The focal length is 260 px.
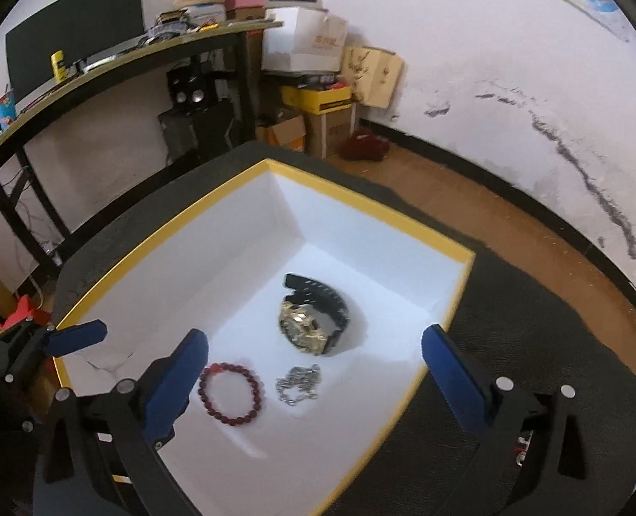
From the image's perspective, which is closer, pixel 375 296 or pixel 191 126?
pixel 375 296

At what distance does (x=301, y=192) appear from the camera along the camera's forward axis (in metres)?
0.28

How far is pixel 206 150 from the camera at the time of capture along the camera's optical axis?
921 mm

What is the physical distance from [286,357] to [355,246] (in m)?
0.14

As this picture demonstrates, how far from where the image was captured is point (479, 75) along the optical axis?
86.6 centimetres

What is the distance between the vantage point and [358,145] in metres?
1.31

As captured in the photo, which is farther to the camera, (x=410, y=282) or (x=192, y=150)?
(x=192, y=150)

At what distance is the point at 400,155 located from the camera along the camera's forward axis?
4.579 feet

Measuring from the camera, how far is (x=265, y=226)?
1.099ft

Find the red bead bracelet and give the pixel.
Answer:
(231, 393)

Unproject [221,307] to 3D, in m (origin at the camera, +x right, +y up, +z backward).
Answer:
(-0.108, -0.056, -0.277)

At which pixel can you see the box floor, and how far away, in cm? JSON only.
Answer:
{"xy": [246, 318], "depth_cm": 27.0}

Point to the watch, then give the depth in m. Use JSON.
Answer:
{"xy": [310, 323], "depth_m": 0.219}

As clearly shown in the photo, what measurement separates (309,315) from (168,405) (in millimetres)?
162

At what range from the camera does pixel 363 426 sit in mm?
199

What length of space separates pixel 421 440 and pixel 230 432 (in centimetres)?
17.8

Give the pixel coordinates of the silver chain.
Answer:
(297, 382)

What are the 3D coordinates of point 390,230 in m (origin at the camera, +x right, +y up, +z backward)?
(0.066, 0.025, -0.231)

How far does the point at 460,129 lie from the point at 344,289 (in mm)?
1340

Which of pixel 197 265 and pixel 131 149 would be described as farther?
pixel 131 149

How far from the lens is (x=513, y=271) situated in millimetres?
313
